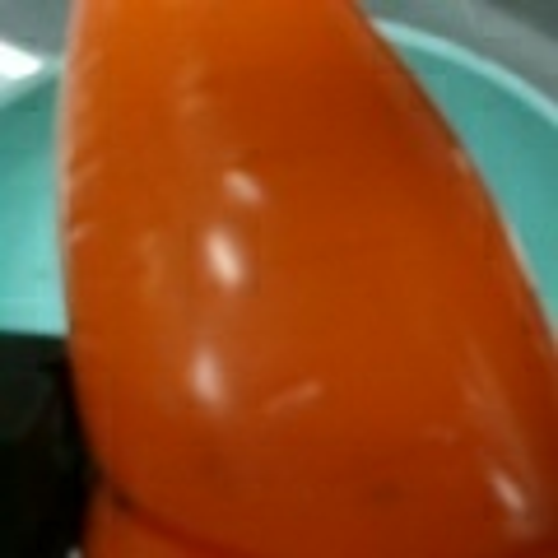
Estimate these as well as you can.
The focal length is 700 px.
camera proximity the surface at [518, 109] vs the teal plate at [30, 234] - The surface at [518, 109].
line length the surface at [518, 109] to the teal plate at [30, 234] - 8.5 cm.
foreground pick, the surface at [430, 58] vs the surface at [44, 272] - The surface at [430, 58].
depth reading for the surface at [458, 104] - 10.7 cm.
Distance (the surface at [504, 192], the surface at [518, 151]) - 1.4 cm.
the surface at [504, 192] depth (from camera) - 12.3 cm.
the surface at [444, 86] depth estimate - 10.3 cm.
